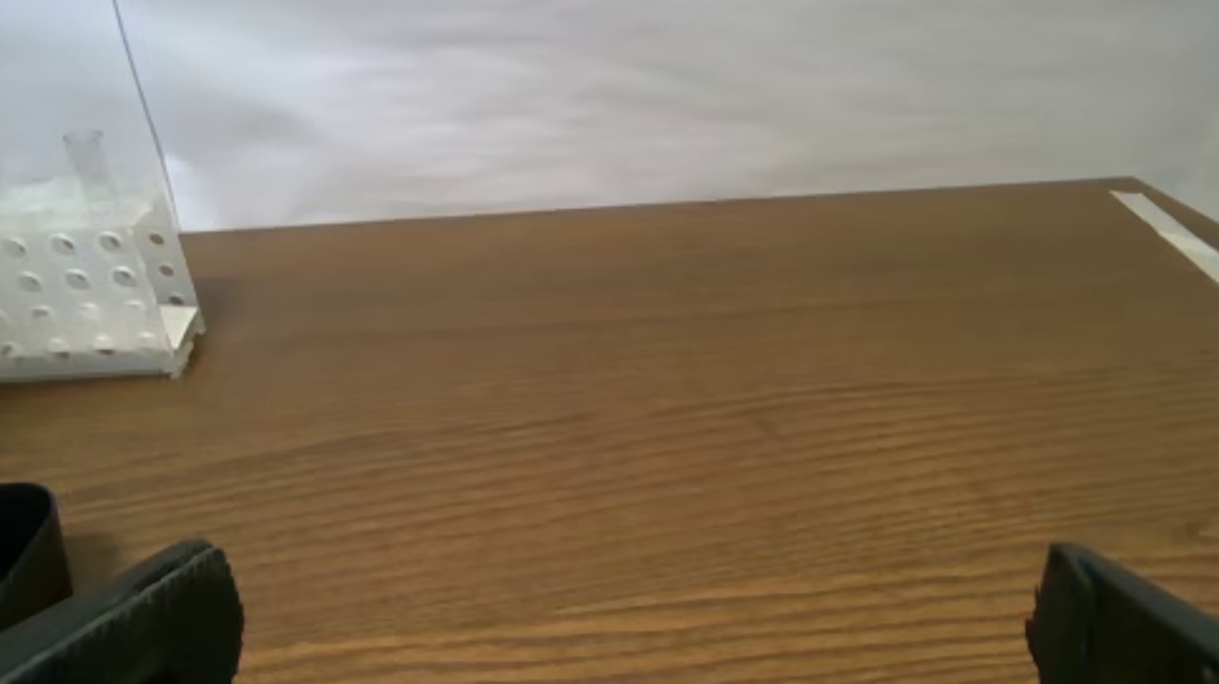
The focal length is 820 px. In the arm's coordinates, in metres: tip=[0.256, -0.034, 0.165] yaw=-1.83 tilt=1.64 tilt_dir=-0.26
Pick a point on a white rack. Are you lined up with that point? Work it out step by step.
White rack: pixel (6, 280)
Going straight down, the gripper lands: below the picture
Gap right in the picture ≈ -0.329 m
Gap up in the picture ≈ 0.269 m
Picture right, in the arm's axes = (cos(yaw), sin(yaw)) = (cos(-1.83), sin(-1.83)) = (-0.256, -0.967)
Picture up, in the arm's axes = (-sin(yaw), cos(yaw)) = (0.967, -0.256)
Move = gap right × picture right + gap up × picture up = -0.329 × (-0.256, -0.967) + 0.269 × (0.967, -0.256) = (0.344, 0.249) m
Goal = tip + move = (0.256, -0.034) + (0.344, 0.249) = (0.600, 0.215) m
Distance to move = √(0.344² + 0.249²) = 0.425 m
Lined up (within 0.02 m)? 0.425 ≥ 0.02, so no
